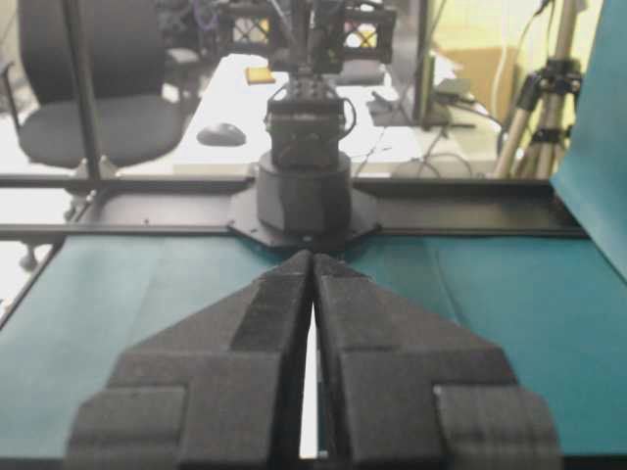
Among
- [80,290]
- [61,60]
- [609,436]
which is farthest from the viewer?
[61,60]

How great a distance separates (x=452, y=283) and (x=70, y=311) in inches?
14.29

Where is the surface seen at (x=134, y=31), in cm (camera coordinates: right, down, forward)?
(-49.5, -60.1, 180.1)

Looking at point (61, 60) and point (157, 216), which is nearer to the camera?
point (157, 216)

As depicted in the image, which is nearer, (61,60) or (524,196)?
(524,196)

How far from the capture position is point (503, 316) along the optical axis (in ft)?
1.89

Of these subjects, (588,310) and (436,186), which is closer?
(588,310)

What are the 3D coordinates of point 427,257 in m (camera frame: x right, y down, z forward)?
(0.124, 0.014, 0.669)

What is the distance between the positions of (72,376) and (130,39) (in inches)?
59.26

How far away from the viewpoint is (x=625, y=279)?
2.067 feet

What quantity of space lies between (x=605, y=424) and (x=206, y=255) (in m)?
0.40

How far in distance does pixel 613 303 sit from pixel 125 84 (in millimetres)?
1594

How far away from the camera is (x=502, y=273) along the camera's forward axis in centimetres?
64.3

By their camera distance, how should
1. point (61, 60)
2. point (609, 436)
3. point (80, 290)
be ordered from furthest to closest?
point (61, 60)
point (80, 290)
point (609, 436)

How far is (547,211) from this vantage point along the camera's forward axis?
30.59 inches

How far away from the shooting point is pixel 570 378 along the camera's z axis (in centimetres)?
50.3

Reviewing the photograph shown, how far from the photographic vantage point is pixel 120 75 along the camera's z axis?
1.84 m

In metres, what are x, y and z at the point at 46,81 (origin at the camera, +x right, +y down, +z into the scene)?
(-0.744, -0.460, 1.800)

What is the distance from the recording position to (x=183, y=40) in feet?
10.41

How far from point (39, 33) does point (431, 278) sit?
1526mm

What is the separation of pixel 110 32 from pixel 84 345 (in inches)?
57.45

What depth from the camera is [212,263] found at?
65.3cm

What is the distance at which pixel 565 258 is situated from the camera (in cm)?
67.1
